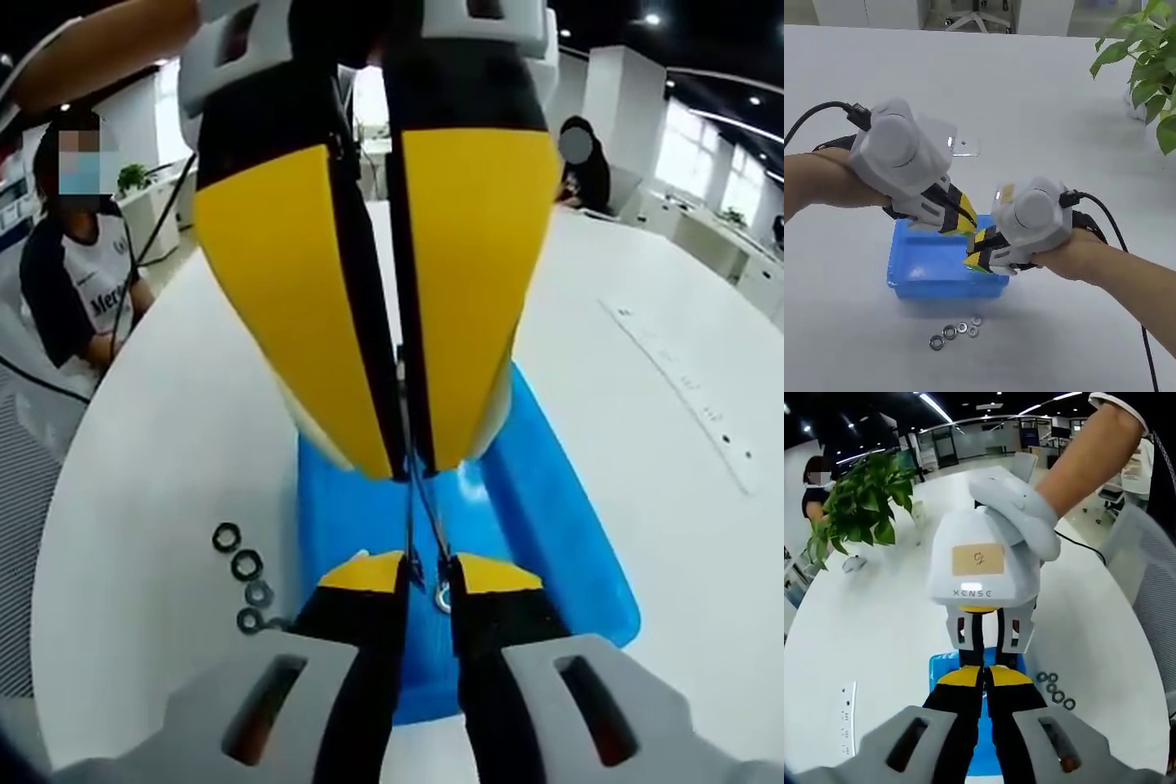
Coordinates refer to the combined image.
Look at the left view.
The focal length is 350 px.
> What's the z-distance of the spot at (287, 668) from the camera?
That's 0.048 meters.
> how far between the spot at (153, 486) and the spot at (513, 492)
Approximately 0.233 meters.
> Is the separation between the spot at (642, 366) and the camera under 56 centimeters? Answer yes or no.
yes
